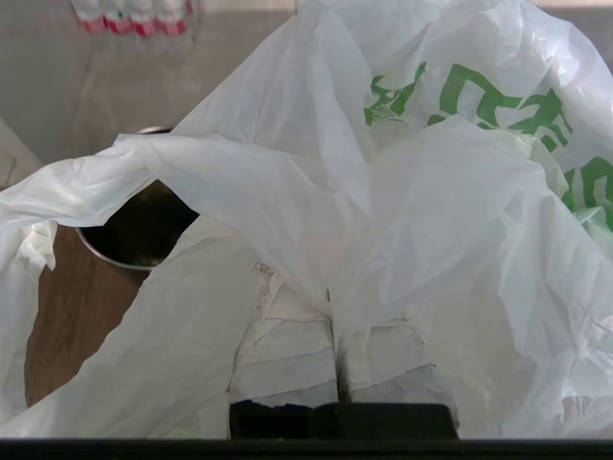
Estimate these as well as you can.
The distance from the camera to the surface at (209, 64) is 988 mm.
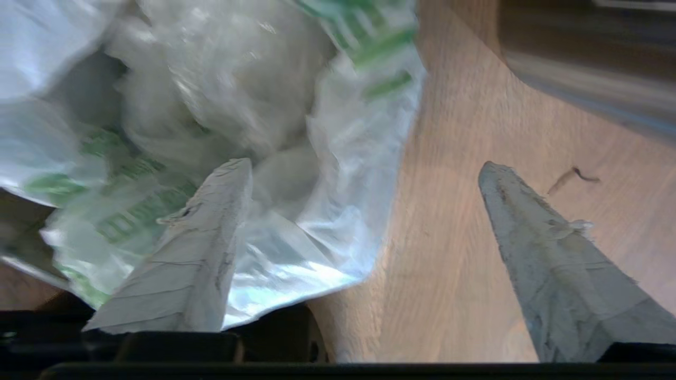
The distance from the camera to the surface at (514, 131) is 459 mm.
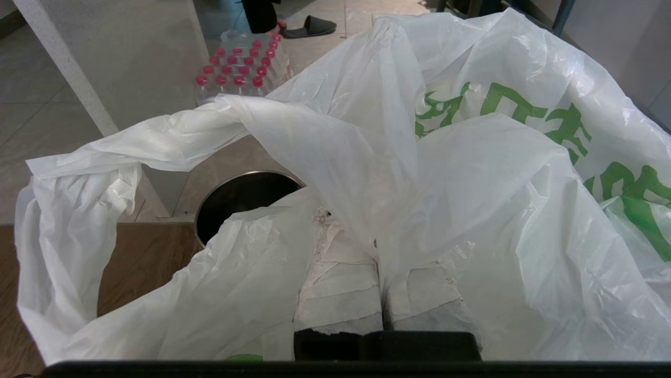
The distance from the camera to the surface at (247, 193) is 667 mm.
